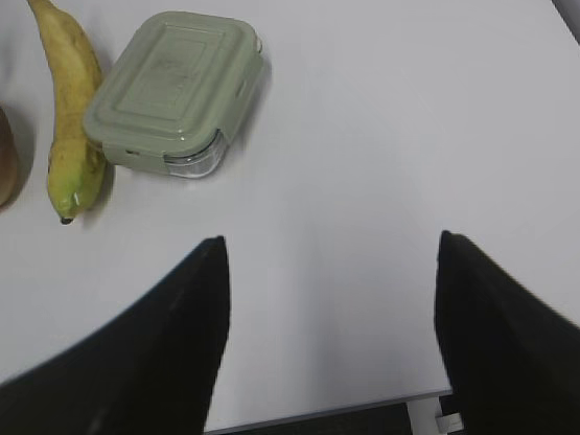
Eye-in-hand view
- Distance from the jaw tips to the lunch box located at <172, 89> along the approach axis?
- 27.0 cm
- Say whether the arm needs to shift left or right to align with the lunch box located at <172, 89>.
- left
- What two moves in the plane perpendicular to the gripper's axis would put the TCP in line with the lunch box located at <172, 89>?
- 11.1 cm to the left; 3.3 cm down
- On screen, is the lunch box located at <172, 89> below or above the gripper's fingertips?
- above
